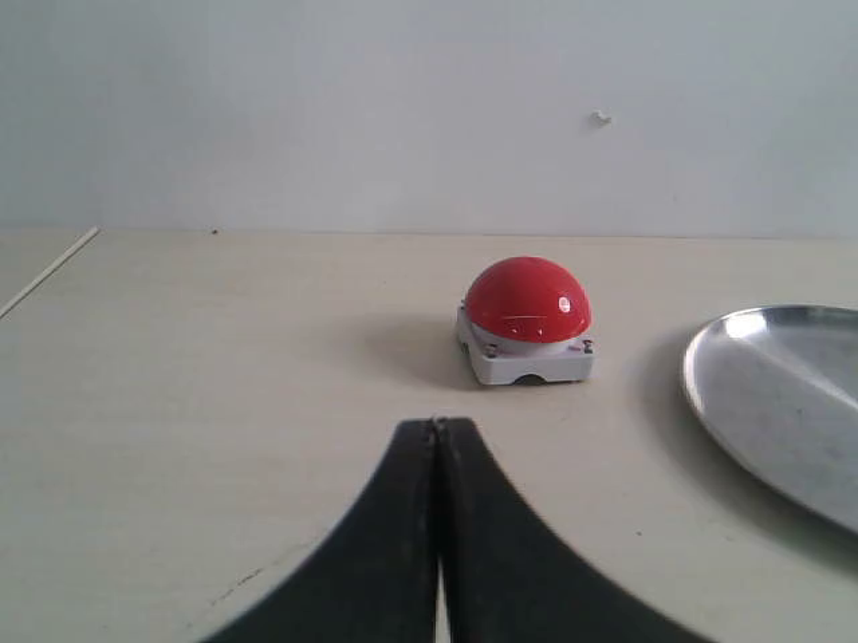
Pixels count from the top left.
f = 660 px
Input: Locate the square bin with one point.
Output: no square bin visible
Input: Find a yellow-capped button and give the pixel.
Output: no yellow-capped button visible
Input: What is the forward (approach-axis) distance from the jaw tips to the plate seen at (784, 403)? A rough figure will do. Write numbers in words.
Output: two hundred ninety-seven millimetres
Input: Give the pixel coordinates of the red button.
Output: (530, 299)
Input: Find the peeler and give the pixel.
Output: not in frame
